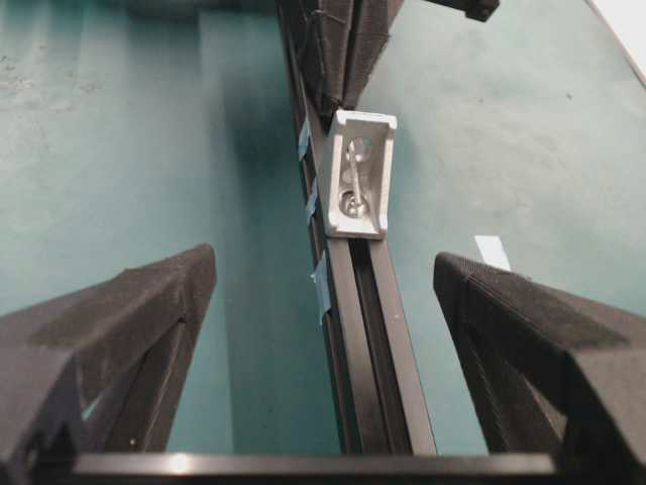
What's the extra depth of point x=231, y=192 beyond the fitting at x=359, y=173? Report lengths in centimeters. Round it. Return JSON.
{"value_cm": 4}

Would you say point x=87, y=108 or point x=61, y=252 is farther from the camera? Return JSON.
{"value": "point x=87, y=108"}

What's the distance from my viewpoint to point x=594, y=386? Report lengths in centimeters. Round it. Return JSON.
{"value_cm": 9}

How much more distant from the viewpoint is point x=36, y=224 than point x=285, y=438? Report lengths in centimeters. Round it. Return JSON.
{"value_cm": 3}

Report the depth value at point x=109, y=400. Report lengths in centimeters. Round it. Return JSON.
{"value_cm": 13}

